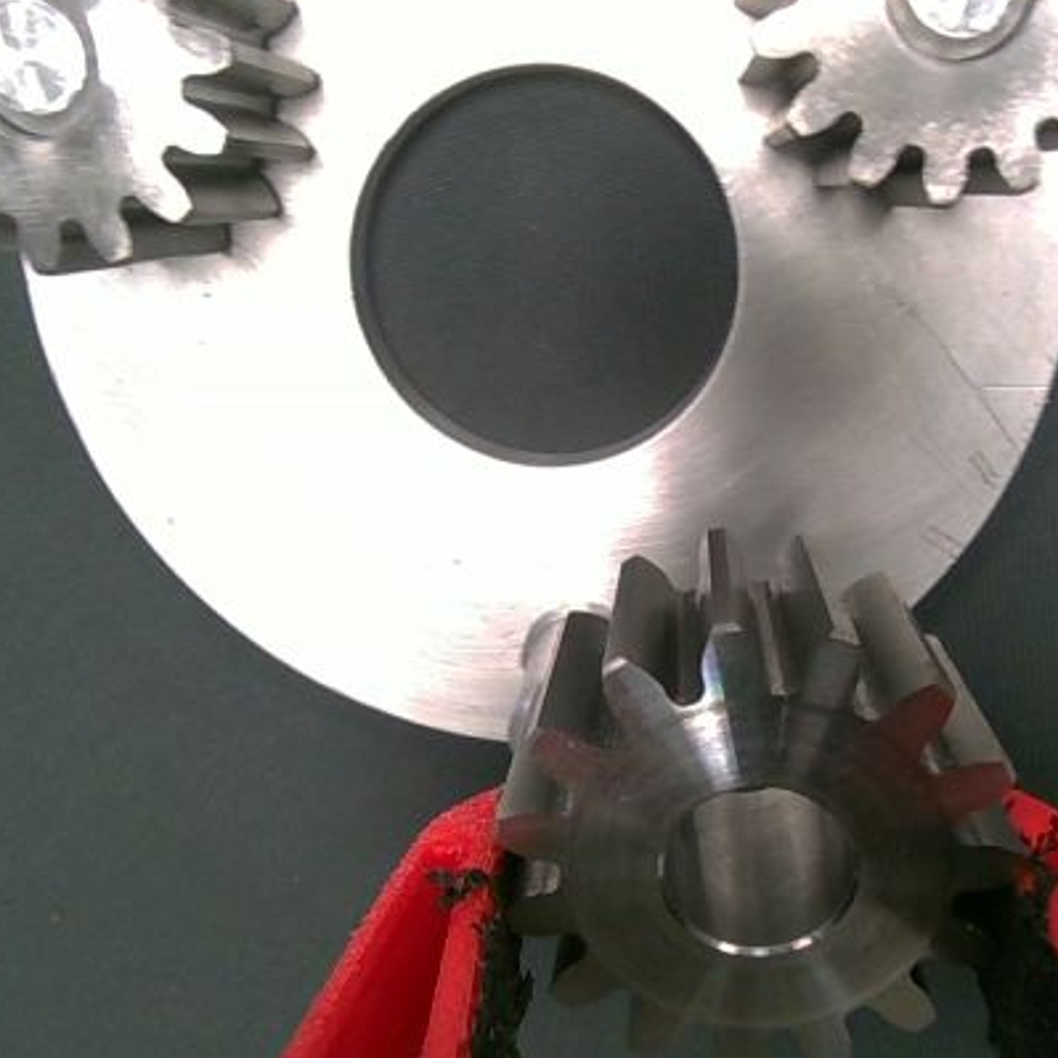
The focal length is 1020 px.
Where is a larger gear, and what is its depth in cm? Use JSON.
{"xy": [757, 783], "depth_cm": 7.7}
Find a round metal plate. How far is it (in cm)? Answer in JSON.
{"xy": [385, 555], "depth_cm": 14.3}
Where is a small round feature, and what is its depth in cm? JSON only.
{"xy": [25, 51], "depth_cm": 9.9}
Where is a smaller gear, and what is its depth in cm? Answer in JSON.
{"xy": [926, 46], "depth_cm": 9.8}
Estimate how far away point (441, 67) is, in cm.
12.3
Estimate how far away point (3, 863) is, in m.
0.169
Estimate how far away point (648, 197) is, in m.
0.133
